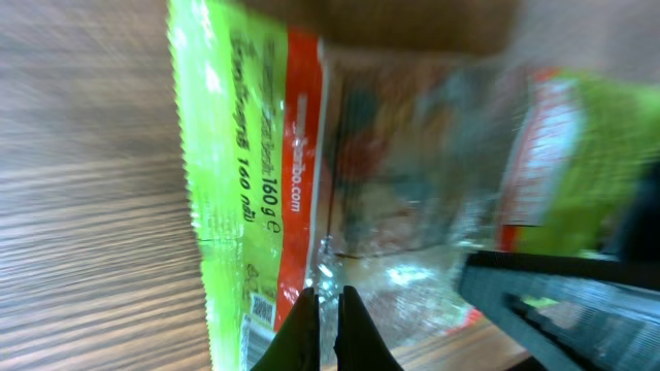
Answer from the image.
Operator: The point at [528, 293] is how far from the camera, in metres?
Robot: 0.101 m
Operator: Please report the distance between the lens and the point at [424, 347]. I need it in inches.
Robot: 8.9 in
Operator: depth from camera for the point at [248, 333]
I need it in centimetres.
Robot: 12.3 cm
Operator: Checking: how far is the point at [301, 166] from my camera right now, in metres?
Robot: 0.095 m
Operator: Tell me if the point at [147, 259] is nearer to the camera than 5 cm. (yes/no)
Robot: no
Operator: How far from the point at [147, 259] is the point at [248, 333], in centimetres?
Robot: 4.5 cm
